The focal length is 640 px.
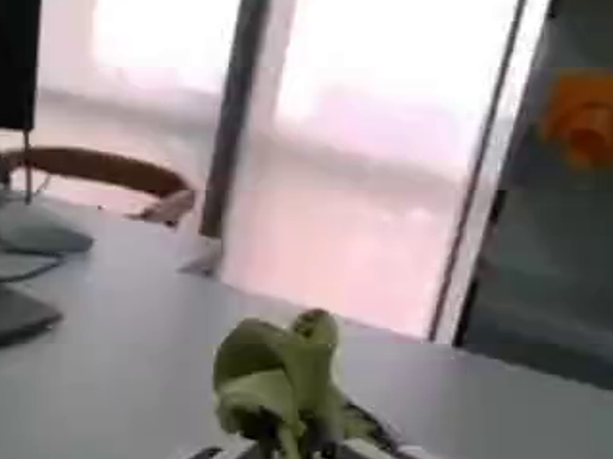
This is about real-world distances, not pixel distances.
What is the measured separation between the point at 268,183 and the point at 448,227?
1.702 feet

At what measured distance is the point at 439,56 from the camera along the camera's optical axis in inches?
66.96

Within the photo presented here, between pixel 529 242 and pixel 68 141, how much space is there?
1390mm

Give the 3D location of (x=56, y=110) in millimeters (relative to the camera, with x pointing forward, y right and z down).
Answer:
(1978, -793, -376)

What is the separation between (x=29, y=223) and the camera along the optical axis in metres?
0.680

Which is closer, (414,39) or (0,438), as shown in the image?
(0,438)

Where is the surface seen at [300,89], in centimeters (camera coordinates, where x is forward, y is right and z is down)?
(180.0, -2.0, -38.6)

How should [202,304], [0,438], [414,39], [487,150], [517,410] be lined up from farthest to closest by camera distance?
[414,39]
[487,150]
[202,304]
[517,410]
[0,438]

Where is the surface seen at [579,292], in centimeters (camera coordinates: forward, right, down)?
(140.6, 58.3, 13.9)

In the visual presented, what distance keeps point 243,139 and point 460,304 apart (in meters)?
0.960

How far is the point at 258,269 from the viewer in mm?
1877

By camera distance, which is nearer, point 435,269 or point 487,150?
point 487,150

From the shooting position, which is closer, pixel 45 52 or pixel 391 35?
pixel 391 35

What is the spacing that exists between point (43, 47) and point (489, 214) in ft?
5.044

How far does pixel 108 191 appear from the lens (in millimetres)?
1900

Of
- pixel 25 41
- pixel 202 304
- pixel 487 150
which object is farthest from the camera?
pixel 487 150

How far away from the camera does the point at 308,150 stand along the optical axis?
1.811 m

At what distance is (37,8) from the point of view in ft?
3.024

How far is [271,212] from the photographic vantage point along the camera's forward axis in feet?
6.075

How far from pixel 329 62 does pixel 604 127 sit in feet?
2.813

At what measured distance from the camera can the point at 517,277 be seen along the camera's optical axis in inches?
56.31

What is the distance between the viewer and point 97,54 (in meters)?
1.931

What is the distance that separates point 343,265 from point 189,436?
4.794 feet
